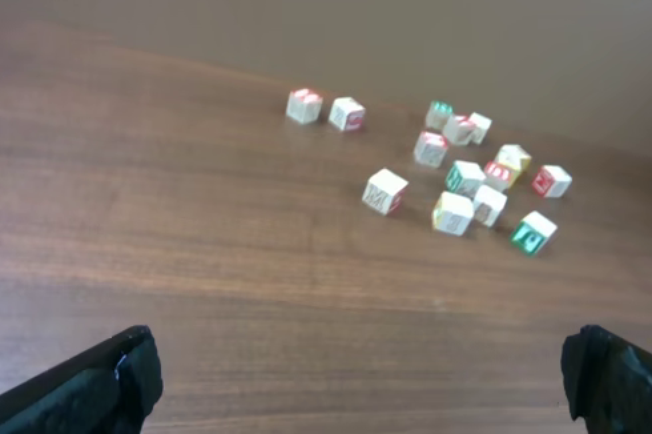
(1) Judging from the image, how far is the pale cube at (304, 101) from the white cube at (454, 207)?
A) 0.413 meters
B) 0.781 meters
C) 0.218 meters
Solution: C
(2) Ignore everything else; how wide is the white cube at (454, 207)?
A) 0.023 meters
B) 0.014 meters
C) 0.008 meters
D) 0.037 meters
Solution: D
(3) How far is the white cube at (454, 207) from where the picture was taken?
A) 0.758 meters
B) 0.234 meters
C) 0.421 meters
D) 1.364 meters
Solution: C
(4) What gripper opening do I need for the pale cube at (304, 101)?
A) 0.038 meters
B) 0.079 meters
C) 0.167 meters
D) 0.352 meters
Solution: A
